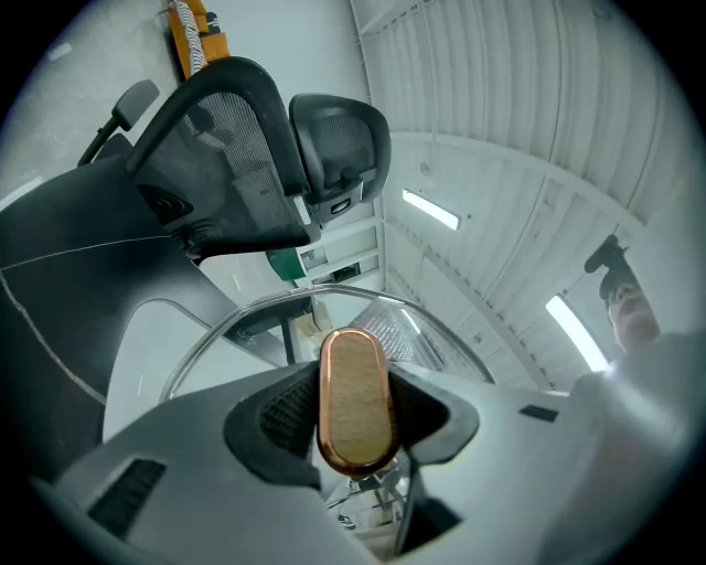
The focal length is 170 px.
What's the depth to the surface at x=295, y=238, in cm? approximately 48.7 cm
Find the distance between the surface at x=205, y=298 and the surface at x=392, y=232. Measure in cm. approximately 398.7 cm
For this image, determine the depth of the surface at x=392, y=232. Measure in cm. approximately 384.8 cm
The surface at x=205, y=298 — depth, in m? approximately 0.249 m
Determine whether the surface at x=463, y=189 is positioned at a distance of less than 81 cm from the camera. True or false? false
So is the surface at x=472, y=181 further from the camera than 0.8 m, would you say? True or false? true
